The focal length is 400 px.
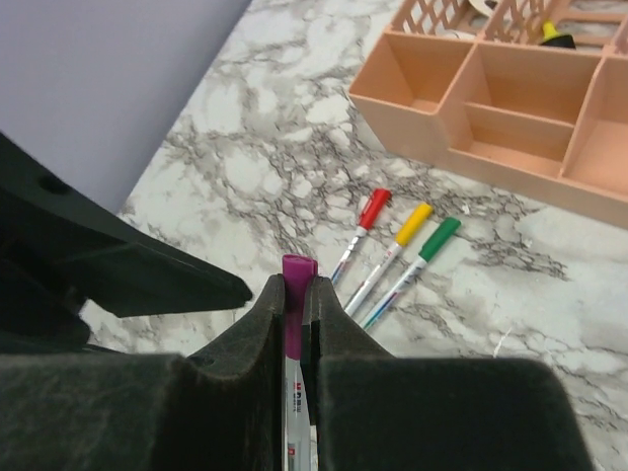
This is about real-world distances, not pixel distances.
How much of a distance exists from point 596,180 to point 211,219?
1.261 feet

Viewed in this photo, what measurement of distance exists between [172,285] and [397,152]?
0.922 feet

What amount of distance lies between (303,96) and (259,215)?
0.510ft

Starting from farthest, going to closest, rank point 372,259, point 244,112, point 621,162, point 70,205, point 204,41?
point 204,41 → point 244,112 → point 372,259 → point 621,162 → point 70,205

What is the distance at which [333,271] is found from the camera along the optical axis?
0.364m

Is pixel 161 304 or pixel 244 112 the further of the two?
pixel 244 112

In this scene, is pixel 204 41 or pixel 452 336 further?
pixel 204 41

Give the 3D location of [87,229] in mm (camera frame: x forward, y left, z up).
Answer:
(138, 78, 2)

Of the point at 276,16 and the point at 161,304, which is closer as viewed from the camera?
the point at 161,304

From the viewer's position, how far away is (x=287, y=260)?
0.144 m

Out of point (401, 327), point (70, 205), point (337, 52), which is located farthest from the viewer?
point (337, 52)

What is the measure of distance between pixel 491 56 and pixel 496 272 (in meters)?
0.157

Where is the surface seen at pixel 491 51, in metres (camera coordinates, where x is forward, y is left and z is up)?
(0.273, -0.124, 0.128)

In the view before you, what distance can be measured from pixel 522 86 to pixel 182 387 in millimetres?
326

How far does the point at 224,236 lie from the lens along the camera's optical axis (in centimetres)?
46.2

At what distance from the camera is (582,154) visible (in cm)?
27.3

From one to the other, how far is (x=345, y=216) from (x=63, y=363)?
0.358 m

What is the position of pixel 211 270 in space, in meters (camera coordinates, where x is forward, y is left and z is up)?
(0.147, 0.038, -0.013)

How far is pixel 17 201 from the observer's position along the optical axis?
0.132 metres

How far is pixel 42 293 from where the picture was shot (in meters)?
0.156

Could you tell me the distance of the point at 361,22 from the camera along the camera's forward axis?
47.4 centimetres

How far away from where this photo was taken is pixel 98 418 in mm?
31

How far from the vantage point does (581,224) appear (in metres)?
0.282
